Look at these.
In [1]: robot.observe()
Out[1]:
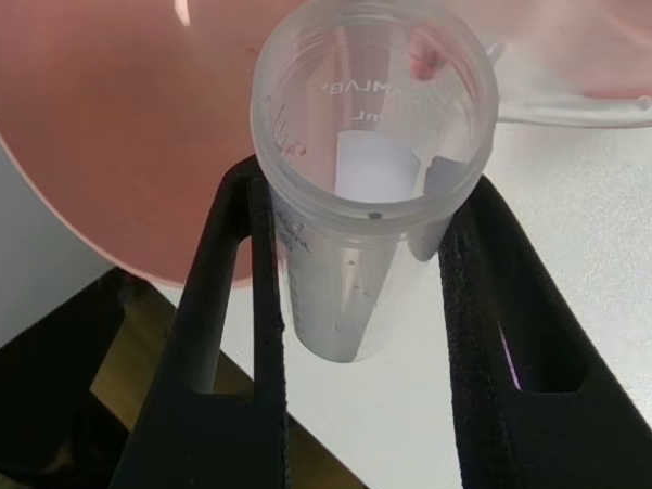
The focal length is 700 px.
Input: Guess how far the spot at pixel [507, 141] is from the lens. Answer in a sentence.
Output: The distance from the camera to the spot at pixel [507, 141] is 23.0 centimetres.
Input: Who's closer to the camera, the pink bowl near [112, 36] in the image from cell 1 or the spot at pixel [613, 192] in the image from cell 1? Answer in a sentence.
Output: Depth-wise, of the pink bowl near [112, 36] in the image from cell 1 and the spot at pixel [613, 192] in the image from cell 1, the nearer is the spot at pixel [613, 192] in the image from cell 1.
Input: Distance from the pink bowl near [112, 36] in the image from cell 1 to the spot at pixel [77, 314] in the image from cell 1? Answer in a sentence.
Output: The vector from the spot at pixel [77, 314] in the image from cell 1 to the pink bowl near [112, 36] in the image from cell 1 has a length of 89.1 centimetres.
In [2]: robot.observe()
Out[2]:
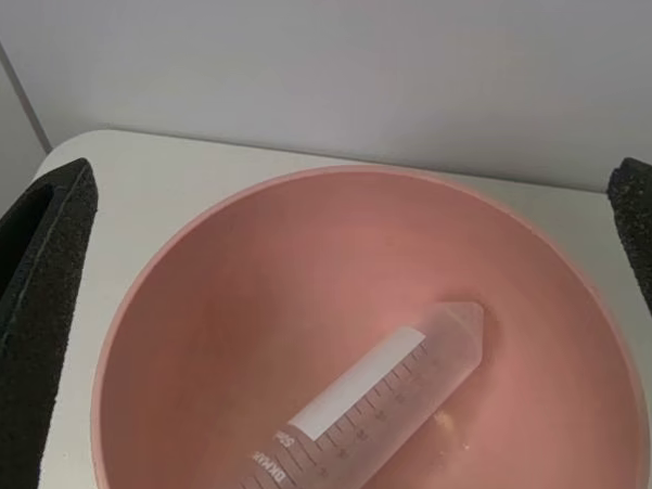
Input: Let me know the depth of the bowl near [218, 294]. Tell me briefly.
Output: The scene depth at the bowl near [218, 294] is 24.5 centimetres.
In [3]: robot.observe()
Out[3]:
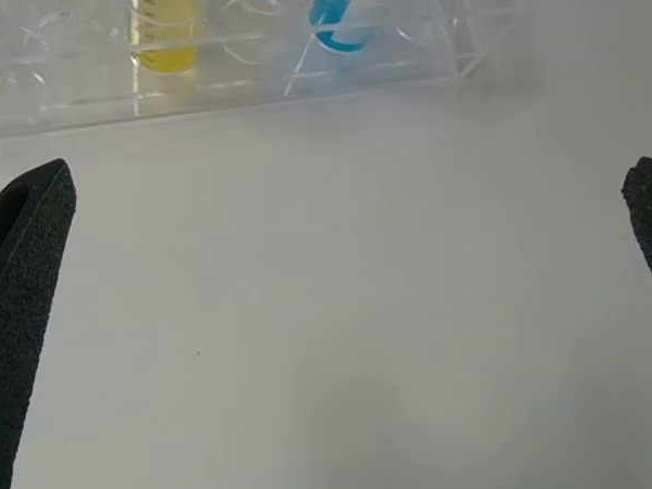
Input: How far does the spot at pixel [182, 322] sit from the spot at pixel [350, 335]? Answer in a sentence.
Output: The direct distance between the spot at pixel [350, 335] and the spot at pixel [182, 322] works out to 7.1 centimetres.
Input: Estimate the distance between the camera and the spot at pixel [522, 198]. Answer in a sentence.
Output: The photo places the spot at pixel [522, 198] at a depth of 33.4 centimetres.
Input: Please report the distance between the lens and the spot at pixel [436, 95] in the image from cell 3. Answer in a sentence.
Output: The camera is separated from the spot at pixel [436, 95] in the image from cell 3 by 33.4 centimetres.
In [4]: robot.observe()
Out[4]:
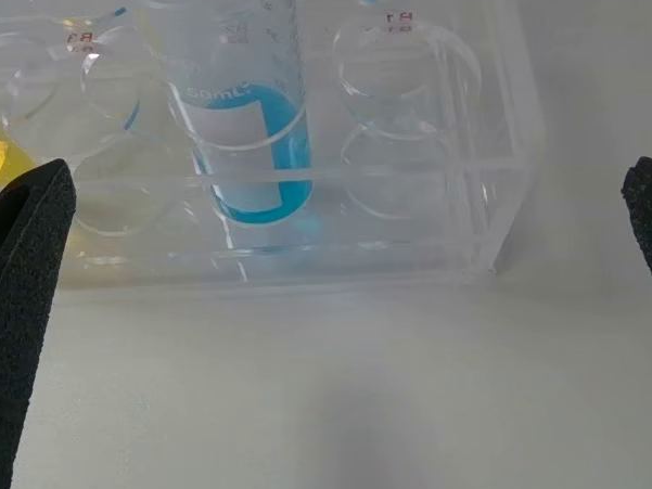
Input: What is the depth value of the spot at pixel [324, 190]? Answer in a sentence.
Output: The spot at pixel [324, 190] is at a depth of 21.8 centimetres.
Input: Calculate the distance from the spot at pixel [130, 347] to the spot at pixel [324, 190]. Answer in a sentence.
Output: The real-world distance between the spot at pixel [130, 347] and the spot at pixel [324, 190] is approximately 7.5 centimetres.
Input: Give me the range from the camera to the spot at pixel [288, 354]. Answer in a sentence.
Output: The z-distance from the camera to the spot at pixel [288, 354] is 20.6 centimetres.
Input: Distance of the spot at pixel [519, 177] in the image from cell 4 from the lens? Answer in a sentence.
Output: The range from the camera to the spot at pixel [519, 177] in the image from cell 4 is 22.4 centimetres.
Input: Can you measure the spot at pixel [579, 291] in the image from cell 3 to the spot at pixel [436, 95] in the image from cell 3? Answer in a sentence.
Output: distance from the spot at pixel [579, 291] in the image from cell 3 to the spot at pixel [436, 95] in the image from cell 3 is roughly 11.3 centimetres
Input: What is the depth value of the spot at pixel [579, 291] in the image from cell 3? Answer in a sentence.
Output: The estimated depth of the spot at pixel [579, 291] in the image from cell 3 from the camera is 33.2 centimetres.
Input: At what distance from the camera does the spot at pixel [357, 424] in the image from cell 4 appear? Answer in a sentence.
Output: The photo places the spot at pixel [357, 424] in the image from cell 4 at a depth of 19.9 centimetres.
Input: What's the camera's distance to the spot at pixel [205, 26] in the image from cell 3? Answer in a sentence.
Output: Seen from the camera, the spot at pixel [205, 26] in the image from cell 3 lies at a depth of 27.9 centimetres.
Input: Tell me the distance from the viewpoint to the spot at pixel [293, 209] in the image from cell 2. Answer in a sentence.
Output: The range from the camera to the spot at pixel [293, 209] in the image from cell 2 is 24.3 centimetres.
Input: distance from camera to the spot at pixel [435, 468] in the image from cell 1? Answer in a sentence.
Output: In camera coordinates, the spot at pixel [435, 468] in the image from cell 1 has a depth of 32.7 centimetres.
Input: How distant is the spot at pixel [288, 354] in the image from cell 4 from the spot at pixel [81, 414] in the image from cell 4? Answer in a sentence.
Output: The distance separating the spot at pixel [81, 414] in the image from cell 4 and the spot at pixel [288, 354] in the image from cell 4 is roughly 6.1 centimetres.
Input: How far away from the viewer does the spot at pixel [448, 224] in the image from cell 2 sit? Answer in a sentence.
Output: The distance between the lens and the spot at pixel [448, 224] in the image from cell 2 is 24.2 centimetres.
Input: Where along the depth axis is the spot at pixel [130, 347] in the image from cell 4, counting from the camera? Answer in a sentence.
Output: The distance between the lens and the spot at pixel [130, 347] in the image from cell 4 is 20.7 centimetres.
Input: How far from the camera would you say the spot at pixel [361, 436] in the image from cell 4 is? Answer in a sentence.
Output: The camera's distance to the spot at pixel [361, 436] in the image from cell 4 comes out to 19.7 centimetres.
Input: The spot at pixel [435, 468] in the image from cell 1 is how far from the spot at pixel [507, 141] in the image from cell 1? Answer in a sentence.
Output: The 3D distance between the spot at pixel [507, 141] in the image from cell 1 and the spot at pixel [435, 468] in the image from cell 1 comes to 16.7 centimetres.
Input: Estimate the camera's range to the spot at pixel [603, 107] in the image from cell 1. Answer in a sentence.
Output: By my estimate, the spot at pixel [603, 107] in the image from cell 1 is 10.9 centimetres from the camera.
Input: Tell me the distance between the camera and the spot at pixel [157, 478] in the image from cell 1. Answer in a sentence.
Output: In camera coordinates, the spot at pixel [157, 478] in the image from cell 1 has a depth of 7.2 centimetres.
